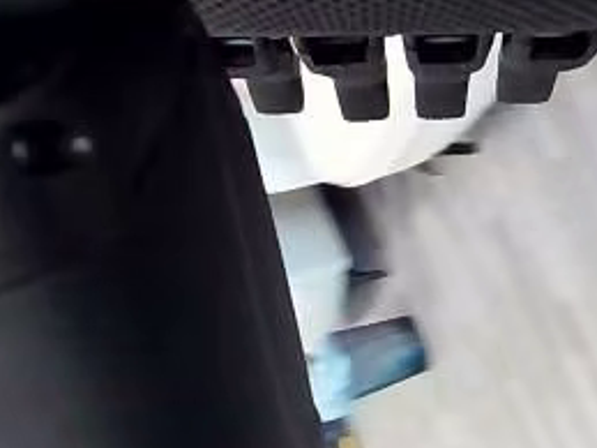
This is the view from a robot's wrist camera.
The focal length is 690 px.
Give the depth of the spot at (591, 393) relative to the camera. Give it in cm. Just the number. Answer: 128.1
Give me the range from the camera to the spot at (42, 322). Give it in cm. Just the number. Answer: 5.2
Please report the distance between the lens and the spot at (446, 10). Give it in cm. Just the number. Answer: 7.1
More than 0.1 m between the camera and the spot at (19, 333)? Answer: no
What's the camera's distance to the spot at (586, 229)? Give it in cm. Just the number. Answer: 120.8
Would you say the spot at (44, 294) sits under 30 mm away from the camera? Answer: no
